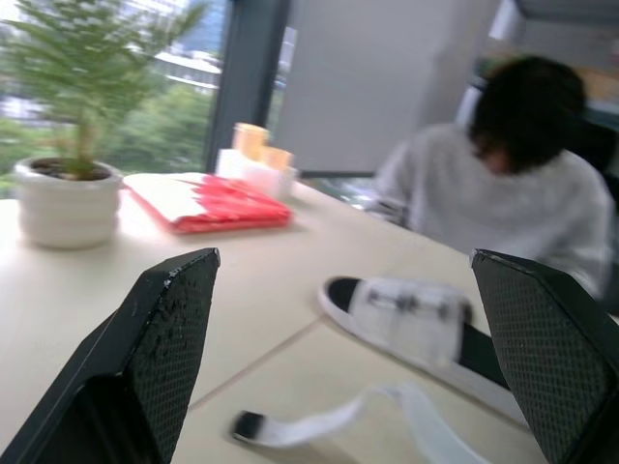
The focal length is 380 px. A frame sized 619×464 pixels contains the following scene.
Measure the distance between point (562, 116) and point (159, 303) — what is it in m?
0.963

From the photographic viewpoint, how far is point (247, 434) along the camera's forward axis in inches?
9.41

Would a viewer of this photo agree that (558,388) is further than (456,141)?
No

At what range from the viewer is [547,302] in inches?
2.75

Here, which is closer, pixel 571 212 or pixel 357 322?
pixel 357 322

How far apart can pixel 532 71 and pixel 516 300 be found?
92.3 cm

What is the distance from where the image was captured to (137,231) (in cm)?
48.0

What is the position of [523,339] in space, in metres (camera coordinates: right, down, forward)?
(0.044, 0.023, 0.078)

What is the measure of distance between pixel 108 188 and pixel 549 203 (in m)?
0.872

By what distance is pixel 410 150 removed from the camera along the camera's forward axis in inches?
36.31

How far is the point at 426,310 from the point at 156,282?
32.8 centimetres

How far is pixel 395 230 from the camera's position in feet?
2.700

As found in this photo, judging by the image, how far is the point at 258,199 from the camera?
645 mm

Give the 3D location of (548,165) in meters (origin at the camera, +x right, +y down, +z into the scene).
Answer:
(0.532, -0.143, 0.841)

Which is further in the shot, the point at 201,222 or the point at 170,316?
the point at 201,222

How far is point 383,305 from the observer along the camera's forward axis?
37.4 cm

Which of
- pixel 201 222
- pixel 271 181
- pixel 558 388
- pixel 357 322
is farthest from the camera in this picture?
pixel 271 181

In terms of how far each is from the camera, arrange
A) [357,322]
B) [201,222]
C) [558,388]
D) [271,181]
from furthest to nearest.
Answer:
[271,181]
[201,222]
[357,322]
[558,388]

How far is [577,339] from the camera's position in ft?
0.205

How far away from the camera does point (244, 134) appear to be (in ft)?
2.406

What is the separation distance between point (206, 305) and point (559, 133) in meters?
0.931

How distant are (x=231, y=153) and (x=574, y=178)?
75.3 centimetres

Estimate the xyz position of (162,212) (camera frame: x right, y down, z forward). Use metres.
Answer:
(-0.193, -0.023, 0.491)
